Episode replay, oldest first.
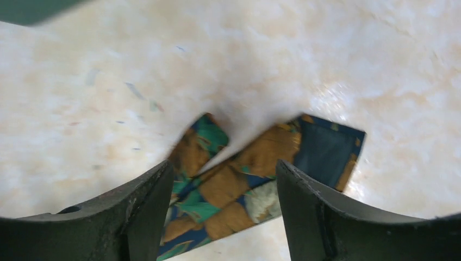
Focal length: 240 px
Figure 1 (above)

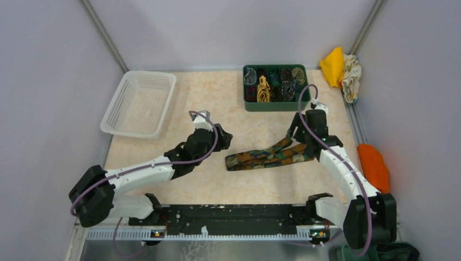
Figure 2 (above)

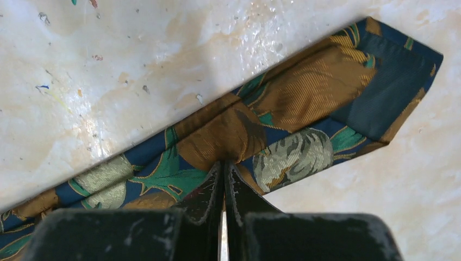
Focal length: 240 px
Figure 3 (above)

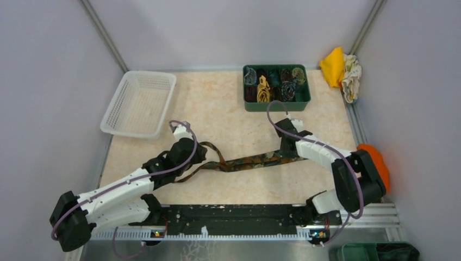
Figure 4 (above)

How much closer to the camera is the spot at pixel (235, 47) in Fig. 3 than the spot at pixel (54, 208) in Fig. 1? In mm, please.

166 mm

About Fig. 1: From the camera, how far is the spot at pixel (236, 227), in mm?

roughly 235 mm

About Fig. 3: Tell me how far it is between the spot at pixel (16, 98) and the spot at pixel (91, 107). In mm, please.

roughly 38 mm

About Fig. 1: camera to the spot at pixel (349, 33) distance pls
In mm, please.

roughly 198 mm

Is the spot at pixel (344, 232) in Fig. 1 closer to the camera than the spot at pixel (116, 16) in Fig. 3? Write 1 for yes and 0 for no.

1

